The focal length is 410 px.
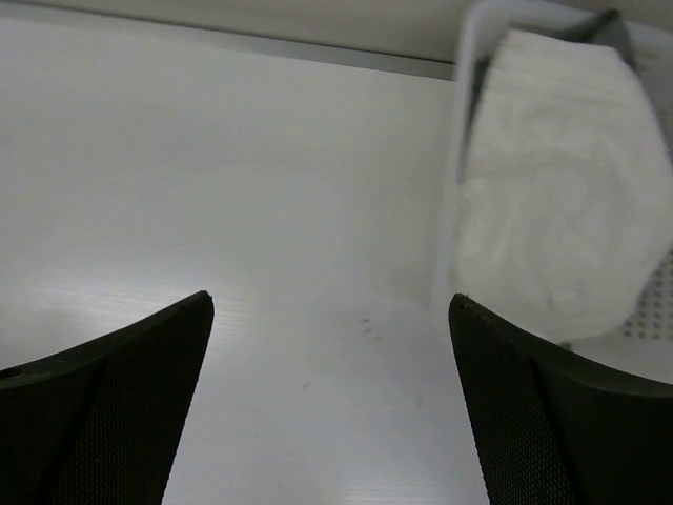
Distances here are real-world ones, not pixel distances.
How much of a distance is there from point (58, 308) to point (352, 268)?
295 millimetres

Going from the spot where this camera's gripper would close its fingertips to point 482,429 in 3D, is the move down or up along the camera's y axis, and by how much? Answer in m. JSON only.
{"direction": "down", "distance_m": 0.031}

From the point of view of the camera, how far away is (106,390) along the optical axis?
84 mm

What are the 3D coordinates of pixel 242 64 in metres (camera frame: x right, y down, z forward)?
(-0.116, -0.207, 0.460)

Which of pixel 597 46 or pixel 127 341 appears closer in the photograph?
pixel 127 341

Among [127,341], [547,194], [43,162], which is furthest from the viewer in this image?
[43,162]

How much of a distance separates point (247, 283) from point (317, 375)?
0.118m

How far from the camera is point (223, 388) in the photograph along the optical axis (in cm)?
40.8

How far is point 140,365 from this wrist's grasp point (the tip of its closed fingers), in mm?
68

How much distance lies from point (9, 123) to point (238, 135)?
0.755ft

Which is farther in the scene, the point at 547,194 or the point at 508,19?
the point at 508,19

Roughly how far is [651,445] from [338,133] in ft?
1.445

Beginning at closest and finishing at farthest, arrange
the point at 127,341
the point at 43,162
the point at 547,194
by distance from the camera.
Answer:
the point at 127,341 < the point at 547,194 < the point at 43,162

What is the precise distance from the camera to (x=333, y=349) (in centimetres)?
42.7

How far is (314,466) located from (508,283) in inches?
10.18

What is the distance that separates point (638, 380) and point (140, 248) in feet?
1.420

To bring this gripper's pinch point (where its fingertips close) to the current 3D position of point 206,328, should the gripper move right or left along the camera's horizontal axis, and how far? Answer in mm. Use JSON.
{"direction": "left", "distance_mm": 43}

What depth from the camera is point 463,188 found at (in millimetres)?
385

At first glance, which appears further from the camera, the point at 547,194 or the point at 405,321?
the point at 405,321

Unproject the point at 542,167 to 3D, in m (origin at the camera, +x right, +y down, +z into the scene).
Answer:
(0.181, -0.076, 0.379)

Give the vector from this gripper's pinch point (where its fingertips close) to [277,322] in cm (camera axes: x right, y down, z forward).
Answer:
(-6.5, 5.6, 27.5)

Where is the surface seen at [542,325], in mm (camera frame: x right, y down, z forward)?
(177, 69, 371)

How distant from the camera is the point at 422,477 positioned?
1.374 feet

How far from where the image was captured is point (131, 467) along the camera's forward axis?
94 millimetres

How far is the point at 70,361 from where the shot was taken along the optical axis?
8.4cm

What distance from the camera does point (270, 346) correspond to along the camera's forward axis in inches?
16.53

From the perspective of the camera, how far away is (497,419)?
0.101 metres
